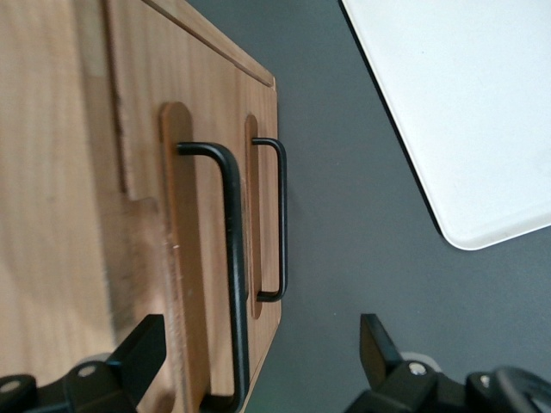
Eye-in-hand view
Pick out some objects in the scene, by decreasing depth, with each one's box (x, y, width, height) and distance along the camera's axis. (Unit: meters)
1. white tray: [343, 0, 208, 250], 0.384 m
2. wooden cabinet: [0, 0, 281, 412], 0.133 m

